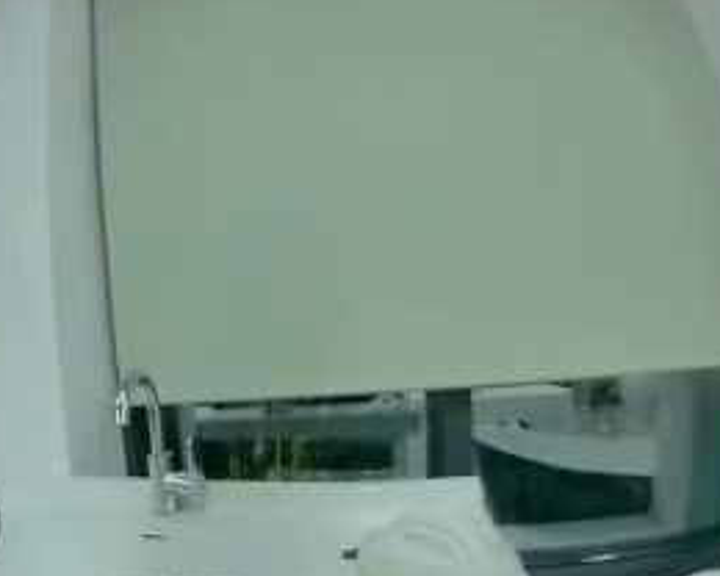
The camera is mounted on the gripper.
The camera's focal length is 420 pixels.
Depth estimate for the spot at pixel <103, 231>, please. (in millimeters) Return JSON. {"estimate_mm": 887}
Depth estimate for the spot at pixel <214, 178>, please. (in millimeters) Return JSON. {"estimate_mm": 895}
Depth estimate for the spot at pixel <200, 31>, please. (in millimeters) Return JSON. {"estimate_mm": 947}
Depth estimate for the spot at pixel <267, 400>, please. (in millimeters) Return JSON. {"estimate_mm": 835}
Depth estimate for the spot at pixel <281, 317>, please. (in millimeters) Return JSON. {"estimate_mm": 855}
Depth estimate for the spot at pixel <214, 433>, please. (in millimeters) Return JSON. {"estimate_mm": 1399}
